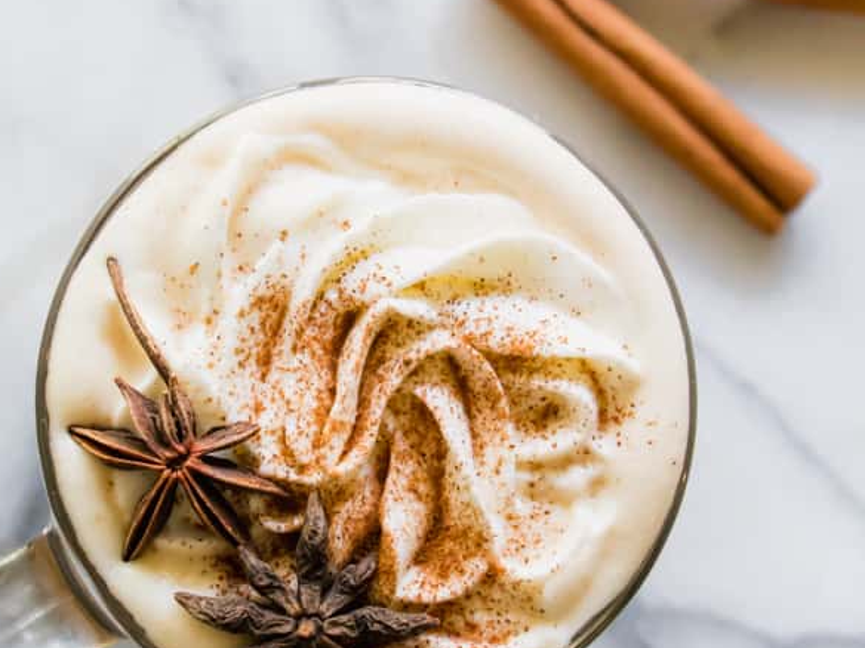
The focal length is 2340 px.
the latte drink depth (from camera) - 318 mm
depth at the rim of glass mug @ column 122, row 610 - 326 mm
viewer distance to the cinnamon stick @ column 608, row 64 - 376 mm
